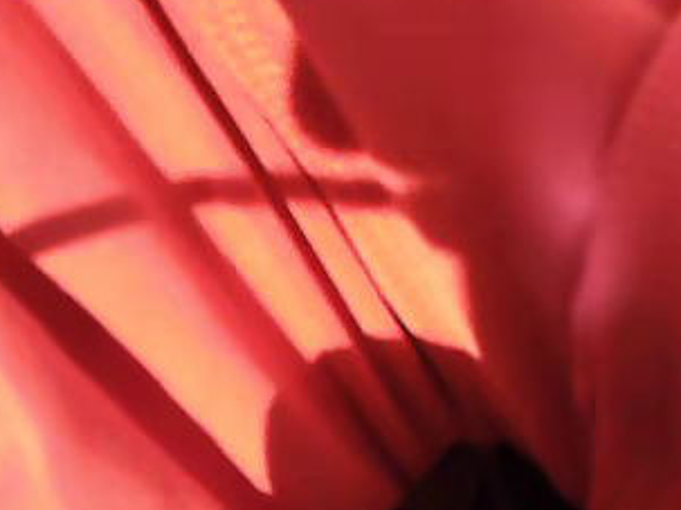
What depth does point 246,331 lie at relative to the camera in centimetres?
14.3

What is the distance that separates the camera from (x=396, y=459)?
13.5 cm

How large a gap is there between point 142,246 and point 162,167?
11 millimetres

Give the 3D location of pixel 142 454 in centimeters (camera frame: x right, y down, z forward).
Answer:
(-2.8, 2.9, 15.2)

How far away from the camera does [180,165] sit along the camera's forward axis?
14.6 cm

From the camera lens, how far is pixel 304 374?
0.140 metres

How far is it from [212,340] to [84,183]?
2.9 cm

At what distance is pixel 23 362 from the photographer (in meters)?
0.158

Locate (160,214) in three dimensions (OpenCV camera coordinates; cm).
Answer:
(-2.5, -0.6, 14.7)

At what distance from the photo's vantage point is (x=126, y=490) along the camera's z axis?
153 mm

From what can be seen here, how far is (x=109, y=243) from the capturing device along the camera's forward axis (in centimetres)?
14.9

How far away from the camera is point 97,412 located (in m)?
0.154

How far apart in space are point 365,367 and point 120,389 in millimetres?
41

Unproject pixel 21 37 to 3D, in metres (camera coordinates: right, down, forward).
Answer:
(-0.045, -0.031, 0.152)

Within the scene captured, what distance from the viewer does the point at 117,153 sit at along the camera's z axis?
0.487 ft

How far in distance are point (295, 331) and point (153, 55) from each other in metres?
0.043
